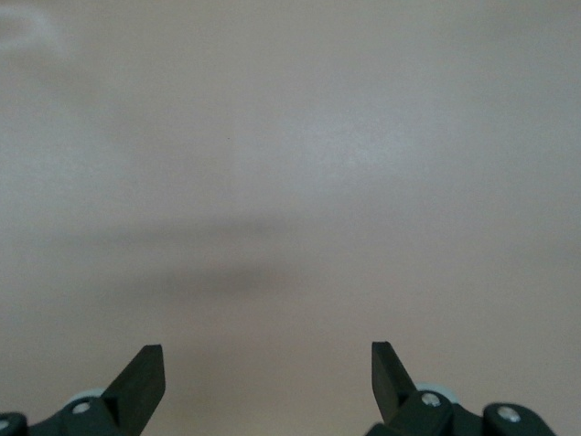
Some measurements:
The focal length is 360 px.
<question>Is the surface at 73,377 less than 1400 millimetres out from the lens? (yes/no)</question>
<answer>Yes.</answer>
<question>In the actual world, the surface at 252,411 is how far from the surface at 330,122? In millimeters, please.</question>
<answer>The actual distance between the surface at 252,411 and the surface at 330,122 is close to 543 millimetres.</answer>
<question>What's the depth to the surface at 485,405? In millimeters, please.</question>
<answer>Measured from the camera, the surface at 485,405 is 642 millimetres away.</answer>
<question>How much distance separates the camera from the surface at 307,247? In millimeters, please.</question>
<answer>The distance from the camera to the surface at 307,247 comes out to 620 millimetres.</answer>
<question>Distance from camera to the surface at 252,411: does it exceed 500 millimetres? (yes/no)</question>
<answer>Yes.</answer>
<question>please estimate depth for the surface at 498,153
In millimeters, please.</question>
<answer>The camera sees the surface at 498,153 at a depth of 596 millimetres.</answer>
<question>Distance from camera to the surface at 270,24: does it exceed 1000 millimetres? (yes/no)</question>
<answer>No.</answer>
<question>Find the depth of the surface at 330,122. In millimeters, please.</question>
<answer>The surface at 330,122 lies at roughly 598 millimetres from the camera.</answer>
